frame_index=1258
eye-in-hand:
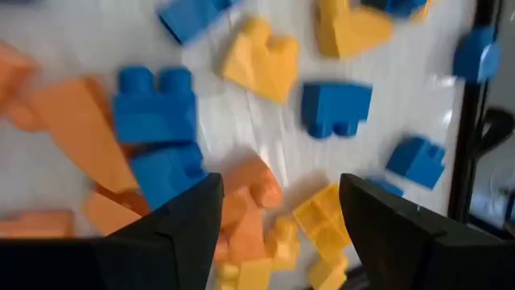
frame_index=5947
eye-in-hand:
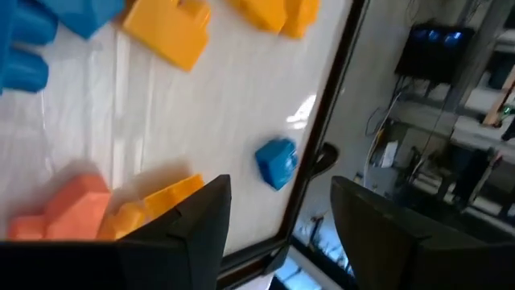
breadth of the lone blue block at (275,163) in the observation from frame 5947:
6.2 centimeters
